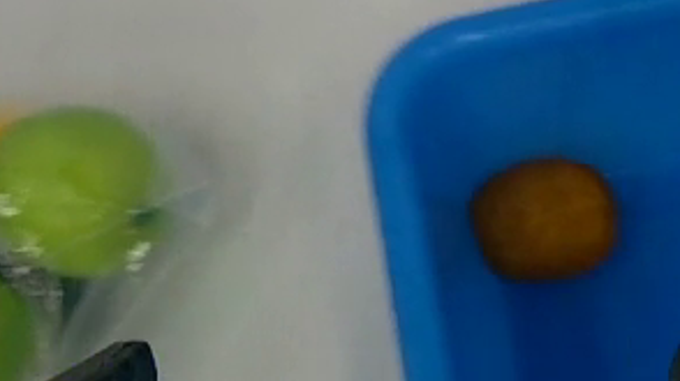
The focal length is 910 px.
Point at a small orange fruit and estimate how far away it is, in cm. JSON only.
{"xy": [544, 218], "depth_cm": 40.2}
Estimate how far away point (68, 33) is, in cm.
52.2
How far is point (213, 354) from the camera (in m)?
0.456
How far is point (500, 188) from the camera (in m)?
0.409
